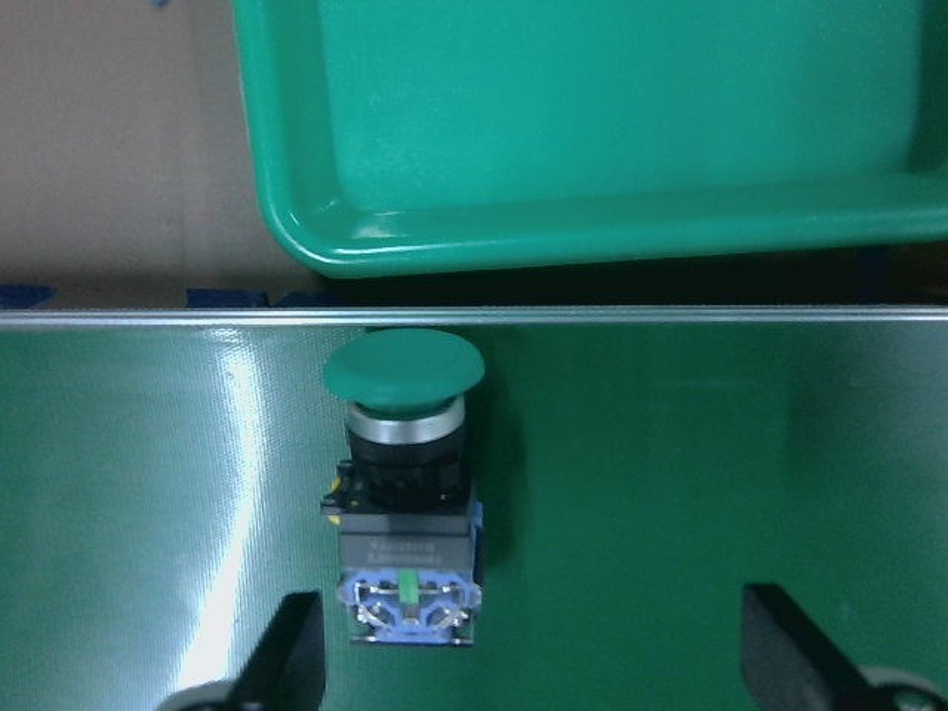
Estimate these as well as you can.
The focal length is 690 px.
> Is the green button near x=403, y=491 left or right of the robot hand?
left
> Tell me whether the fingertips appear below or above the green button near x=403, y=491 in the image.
below
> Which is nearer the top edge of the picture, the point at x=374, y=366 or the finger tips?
the point at x=374, y=366
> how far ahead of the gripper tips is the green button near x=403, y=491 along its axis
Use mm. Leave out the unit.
10
